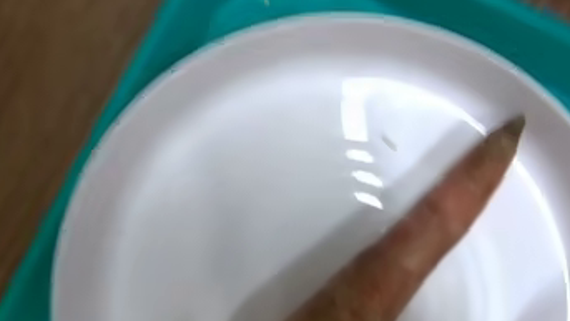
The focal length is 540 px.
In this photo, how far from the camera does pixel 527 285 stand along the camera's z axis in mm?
173

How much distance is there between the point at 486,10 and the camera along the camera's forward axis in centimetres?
18.2

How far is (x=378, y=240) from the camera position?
169 mm

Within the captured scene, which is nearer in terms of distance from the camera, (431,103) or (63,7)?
(431,103)

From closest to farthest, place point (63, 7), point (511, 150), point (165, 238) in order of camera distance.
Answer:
point (511, 150), point (165, 238), point (63, 7)

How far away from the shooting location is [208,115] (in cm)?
19.2

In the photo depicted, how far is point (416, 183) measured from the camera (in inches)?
7.24

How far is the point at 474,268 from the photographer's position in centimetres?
17.8

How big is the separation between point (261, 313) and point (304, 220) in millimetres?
36

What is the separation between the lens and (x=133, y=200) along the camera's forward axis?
19.2cm

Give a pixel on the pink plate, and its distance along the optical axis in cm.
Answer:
(162, 245), 19.3 cm

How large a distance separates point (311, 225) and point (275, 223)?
0.01 m

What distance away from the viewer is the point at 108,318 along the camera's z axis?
0.19 metres

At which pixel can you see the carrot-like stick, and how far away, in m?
[378,301], 0.158 m

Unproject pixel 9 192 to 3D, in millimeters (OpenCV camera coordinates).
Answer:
(-109, 13, 211)

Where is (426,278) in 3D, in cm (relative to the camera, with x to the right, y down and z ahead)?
(4.4, 3.7, 16.5)

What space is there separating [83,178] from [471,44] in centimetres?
13.5

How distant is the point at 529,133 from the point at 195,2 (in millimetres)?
123

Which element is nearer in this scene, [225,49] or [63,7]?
[225,49]
